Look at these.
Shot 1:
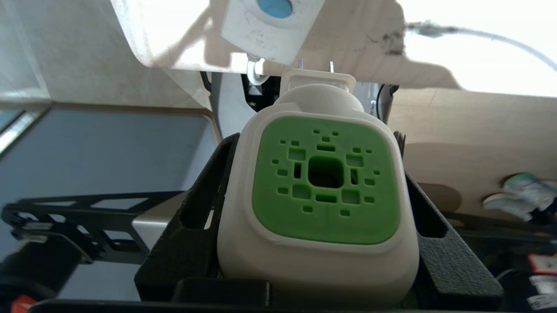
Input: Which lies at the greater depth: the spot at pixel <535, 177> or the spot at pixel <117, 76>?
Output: The spot at pixel <117, 76>.
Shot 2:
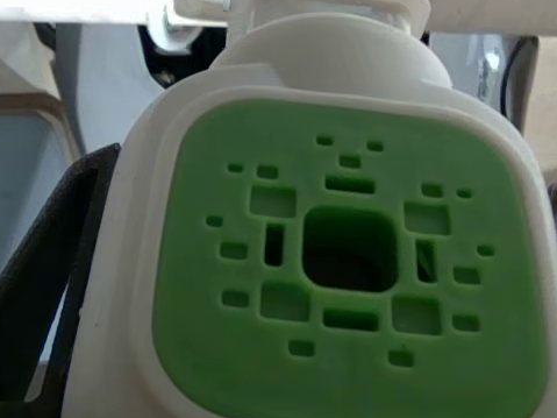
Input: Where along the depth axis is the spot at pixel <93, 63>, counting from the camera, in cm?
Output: 95.5cm.
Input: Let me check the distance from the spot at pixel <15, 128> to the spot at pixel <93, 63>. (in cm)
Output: 46.2cm.
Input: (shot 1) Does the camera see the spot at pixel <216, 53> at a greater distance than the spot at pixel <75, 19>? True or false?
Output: False.
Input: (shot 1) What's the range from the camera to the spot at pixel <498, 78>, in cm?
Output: 22.5cm.
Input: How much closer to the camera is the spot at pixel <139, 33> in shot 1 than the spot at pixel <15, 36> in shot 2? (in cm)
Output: 101.7cm.
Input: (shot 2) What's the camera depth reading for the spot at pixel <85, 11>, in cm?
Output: 26.7cm.
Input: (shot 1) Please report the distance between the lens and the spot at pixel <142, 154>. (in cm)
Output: 119.1cm.
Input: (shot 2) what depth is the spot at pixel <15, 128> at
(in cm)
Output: 134.6cm.
